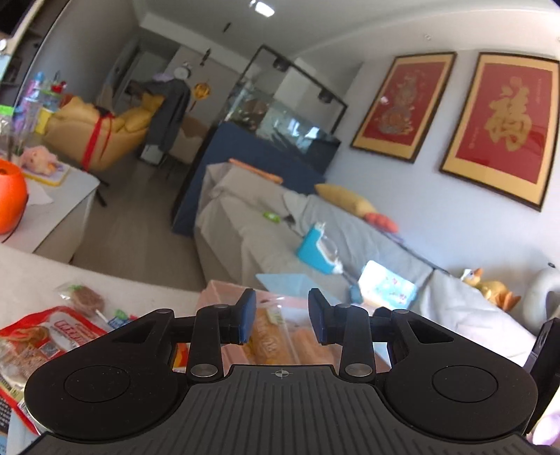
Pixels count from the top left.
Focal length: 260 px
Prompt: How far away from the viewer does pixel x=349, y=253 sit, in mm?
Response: Maybe 1386 mm.

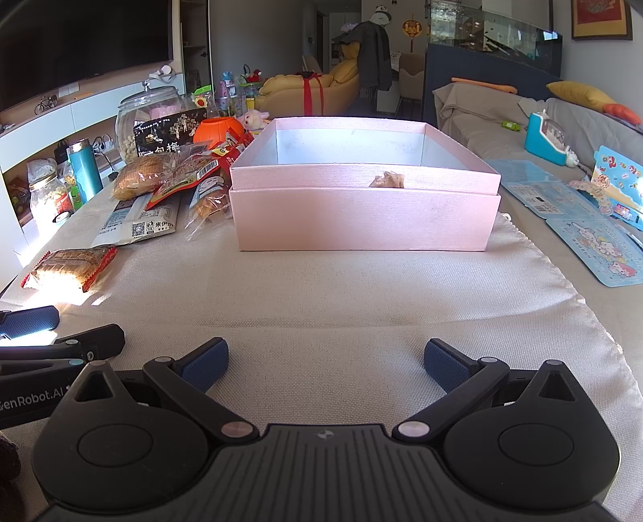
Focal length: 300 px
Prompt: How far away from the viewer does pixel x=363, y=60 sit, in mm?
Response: Maybe 1581 mm.

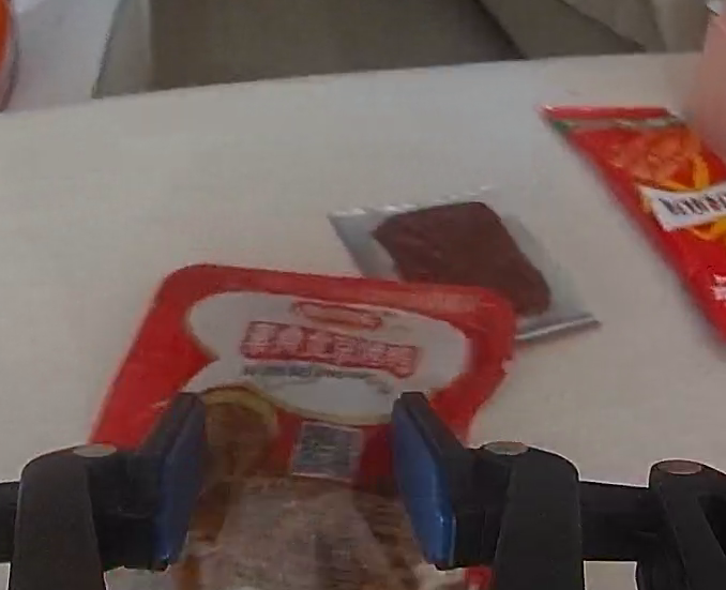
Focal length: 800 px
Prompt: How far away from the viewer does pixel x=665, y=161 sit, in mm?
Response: Maybe 286 mm.

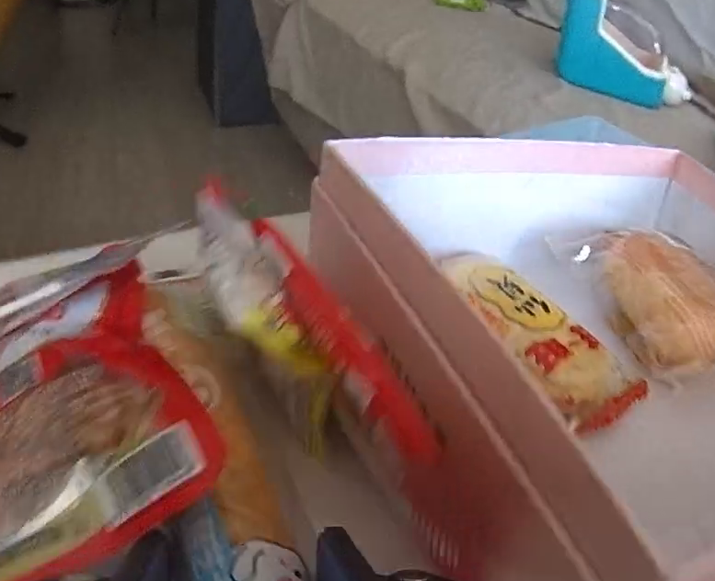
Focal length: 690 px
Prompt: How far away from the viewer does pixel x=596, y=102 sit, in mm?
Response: Maybe 899 mm.

